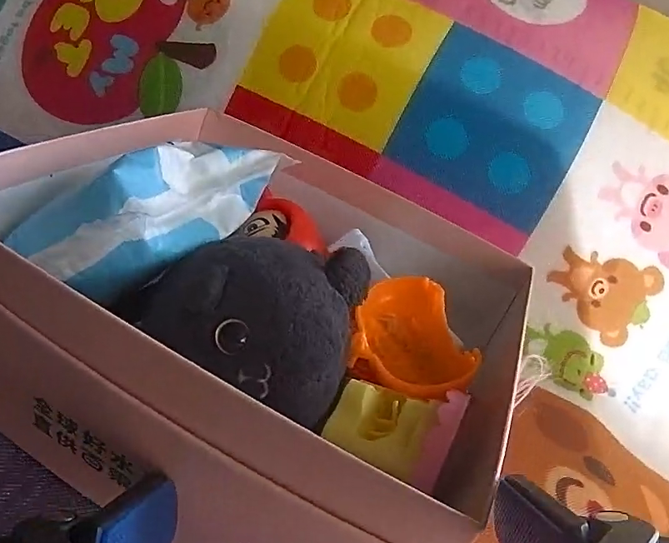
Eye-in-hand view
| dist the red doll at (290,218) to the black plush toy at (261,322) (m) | 0.10 |
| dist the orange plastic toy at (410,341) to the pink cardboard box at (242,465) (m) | 0.10 |
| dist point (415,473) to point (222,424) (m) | 0.06 |
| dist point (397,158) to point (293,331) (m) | 0.20 |
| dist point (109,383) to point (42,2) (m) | 0.35 |
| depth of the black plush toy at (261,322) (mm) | 178 |
